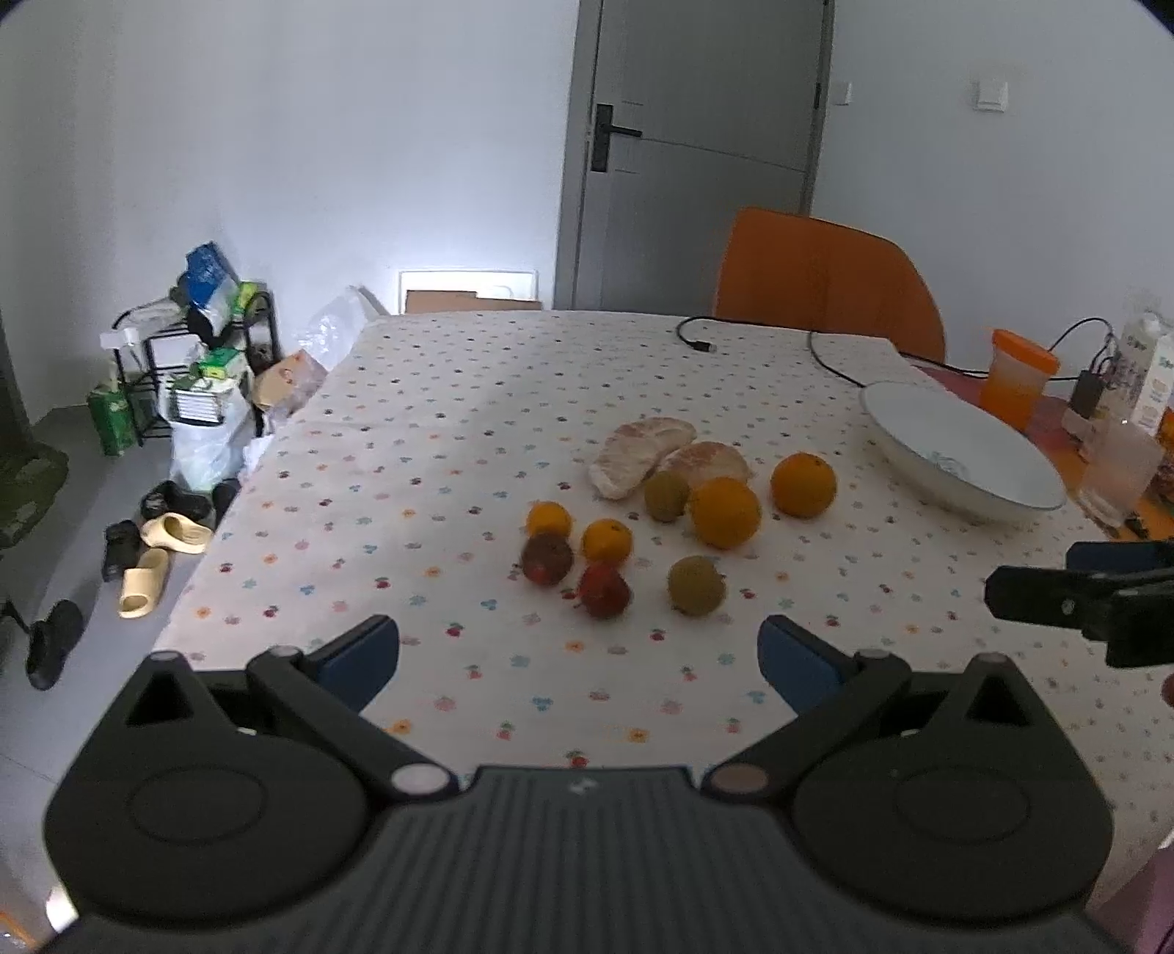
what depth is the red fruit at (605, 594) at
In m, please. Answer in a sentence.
The depth of the red fruit at (605, 594) is 0.237 m.
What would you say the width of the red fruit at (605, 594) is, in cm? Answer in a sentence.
From the image, the width of the red fruit at (605, 594) is estimated at 2.1 cm.
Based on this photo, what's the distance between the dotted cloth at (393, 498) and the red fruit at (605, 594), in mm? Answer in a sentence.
Going straight from the dotted cloth at (393, 498) to the red fruit at (605, 594) covers 144 mm.
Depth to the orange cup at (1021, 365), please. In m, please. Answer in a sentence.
Looking through the camera, the orange cup at (1021, 365) is about 0.492 m away.
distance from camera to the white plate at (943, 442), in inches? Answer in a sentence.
The depth of the white plate at (943, 442) is 16.9 in.
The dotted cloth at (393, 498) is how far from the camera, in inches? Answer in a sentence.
The camera sees the dotted cloth at (393, 498) at a depth of 12.0 in.
